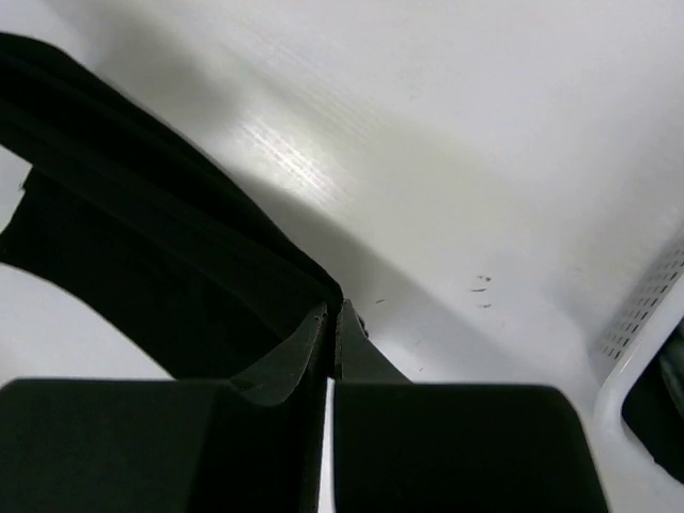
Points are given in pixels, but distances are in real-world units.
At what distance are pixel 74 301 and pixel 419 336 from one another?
30.4cm

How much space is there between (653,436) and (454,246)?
0.578 ft

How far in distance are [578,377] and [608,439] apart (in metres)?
0.104

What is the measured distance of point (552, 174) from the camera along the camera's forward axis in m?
0.330

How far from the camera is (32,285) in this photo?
14.59 inches

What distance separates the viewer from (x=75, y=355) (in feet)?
1.225

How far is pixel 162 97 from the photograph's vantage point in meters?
0.349

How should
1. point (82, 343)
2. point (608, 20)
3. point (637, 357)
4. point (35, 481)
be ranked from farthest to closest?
point (82, 343), point (608, 20), point (637, 357), point (35, 481)

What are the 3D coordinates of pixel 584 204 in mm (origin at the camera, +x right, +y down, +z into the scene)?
(184, -39, 330)

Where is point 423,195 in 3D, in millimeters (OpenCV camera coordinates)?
(58, -47, 339)

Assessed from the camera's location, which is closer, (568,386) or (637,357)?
(637,357)

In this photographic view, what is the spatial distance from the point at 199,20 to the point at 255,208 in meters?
0.178

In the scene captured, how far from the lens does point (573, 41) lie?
0.322 meters

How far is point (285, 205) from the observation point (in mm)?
349

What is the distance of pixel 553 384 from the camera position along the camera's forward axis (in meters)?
0.342

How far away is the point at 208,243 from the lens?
0.972 ft

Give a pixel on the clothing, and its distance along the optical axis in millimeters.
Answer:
(140,235), 330 millimeters

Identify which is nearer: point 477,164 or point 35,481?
point 35,481
